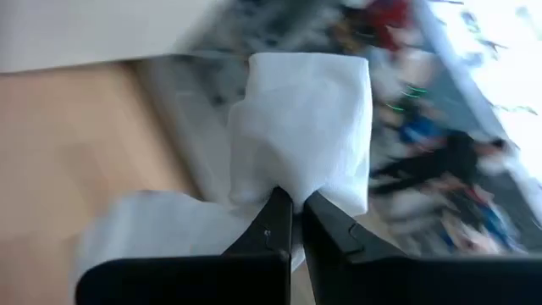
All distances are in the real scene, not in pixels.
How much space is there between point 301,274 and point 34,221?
0.398m

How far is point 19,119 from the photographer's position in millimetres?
315

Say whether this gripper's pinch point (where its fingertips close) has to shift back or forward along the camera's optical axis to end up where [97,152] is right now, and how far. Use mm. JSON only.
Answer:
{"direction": "forward", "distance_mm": 259}

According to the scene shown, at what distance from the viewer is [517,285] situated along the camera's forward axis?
36 millimetres

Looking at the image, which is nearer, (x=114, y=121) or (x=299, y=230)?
(x=299, y=230)

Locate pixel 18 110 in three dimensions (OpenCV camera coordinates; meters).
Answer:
(-0.303, -0.050, 0.318)

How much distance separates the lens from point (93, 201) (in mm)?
337

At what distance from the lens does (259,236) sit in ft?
0.217

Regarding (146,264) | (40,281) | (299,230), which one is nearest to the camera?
(146,264)

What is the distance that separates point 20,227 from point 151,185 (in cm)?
15.3

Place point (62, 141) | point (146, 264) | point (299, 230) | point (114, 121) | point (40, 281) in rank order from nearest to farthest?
point (146, 264) → point (299, 230) → point (40, 281) → point (62, 141) → point (114, 121)

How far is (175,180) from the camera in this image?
0.444m

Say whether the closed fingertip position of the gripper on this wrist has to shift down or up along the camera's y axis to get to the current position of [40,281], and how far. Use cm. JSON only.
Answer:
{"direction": "down", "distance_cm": 10.8}

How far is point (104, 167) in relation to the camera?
0.366 metres

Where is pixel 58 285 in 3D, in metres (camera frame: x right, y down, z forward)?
(-0.223, 0.135, 0.278)

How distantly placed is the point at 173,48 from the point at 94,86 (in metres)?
0.157

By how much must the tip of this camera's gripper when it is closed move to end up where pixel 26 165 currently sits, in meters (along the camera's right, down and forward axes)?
(-0.288, -0.005, 0.192)

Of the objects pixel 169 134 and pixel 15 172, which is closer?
pixel 15 172

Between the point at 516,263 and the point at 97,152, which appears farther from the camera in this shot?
the point at 97,152

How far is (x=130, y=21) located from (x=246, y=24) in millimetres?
1616

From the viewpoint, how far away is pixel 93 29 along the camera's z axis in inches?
13.19

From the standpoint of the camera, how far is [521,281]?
36mm

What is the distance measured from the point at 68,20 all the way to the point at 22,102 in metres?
0.116

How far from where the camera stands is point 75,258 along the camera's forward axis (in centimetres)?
29.7

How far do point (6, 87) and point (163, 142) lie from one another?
19.9 cm

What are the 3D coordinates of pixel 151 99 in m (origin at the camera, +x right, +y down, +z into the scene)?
(-0.219, -0.094, 0.477)

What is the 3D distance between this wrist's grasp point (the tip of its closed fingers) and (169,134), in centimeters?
42.0
